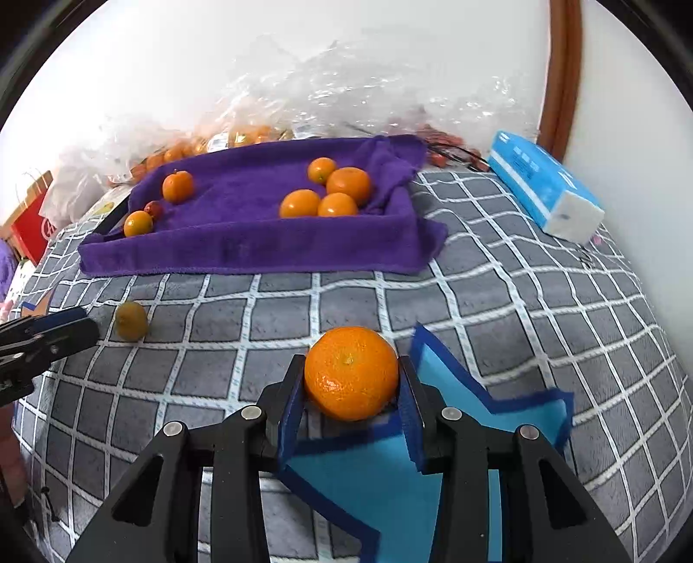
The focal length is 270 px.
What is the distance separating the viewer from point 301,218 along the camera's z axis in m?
0.164

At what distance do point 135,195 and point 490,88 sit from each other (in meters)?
0.558

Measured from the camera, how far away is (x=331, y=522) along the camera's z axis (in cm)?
7.8

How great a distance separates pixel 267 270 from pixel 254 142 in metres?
0.308

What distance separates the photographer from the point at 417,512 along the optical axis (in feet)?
0.270

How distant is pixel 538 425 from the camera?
0.326 ft

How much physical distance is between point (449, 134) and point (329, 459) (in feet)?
1.463

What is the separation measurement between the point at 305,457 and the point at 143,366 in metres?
0.117

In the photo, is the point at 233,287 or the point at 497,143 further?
the point at 497,143

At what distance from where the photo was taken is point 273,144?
29.9 cm

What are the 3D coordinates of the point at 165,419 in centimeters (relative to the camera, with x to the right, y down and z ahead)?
(-9.8, 6.5, 10.5)

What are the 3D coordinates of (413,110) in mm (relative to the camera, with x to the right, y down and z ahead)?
(93, -274, 319)

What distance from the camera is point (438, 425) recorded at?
2.87 inches

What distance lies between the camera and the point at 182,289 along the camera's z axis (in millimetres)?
175

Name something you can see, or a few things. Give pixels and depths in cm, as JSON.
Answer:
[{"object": "checked blanket", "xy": [520, 303], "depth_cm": 14.1}, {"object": "lone fruit", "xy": [131, 321], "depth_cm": 13.6}, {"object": "towel-lined tray", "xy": [243, 256], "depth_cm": 17.5}, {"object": "tissue pack", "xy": [542, 186], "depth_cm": 20.3}]

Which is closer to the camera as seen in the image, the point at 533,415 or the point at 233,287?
the point at 533,415

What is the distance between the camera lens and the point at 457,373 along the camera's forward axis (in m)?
0.128

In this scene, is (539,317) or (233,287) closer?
(539,317)
